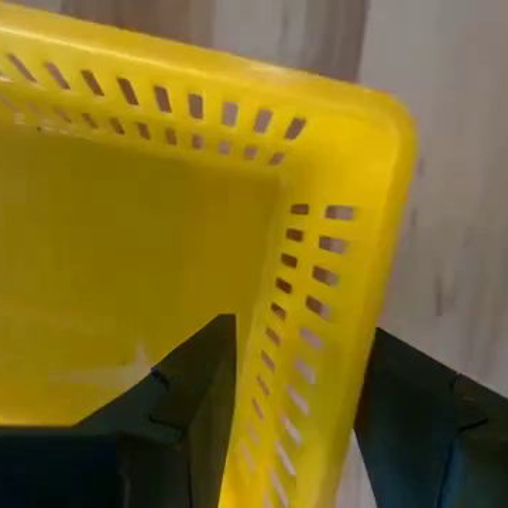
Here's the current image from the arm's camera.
1. hand lined up w/ the yellow basket near (86, 184) to within 4 cm?
No.
2. Report the distance the yellow basket near (86, 184) lies ahead of the fingertips along the gripper's heading. In cm, please.
3.5
